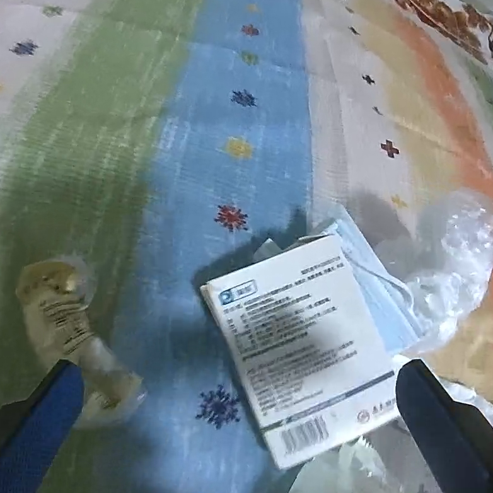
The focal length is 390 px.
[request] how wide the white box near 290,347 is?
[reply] Around 7.1 cm across.
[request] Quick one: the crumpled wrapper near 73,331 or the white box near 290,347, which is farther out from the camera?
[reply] Probably the white box.
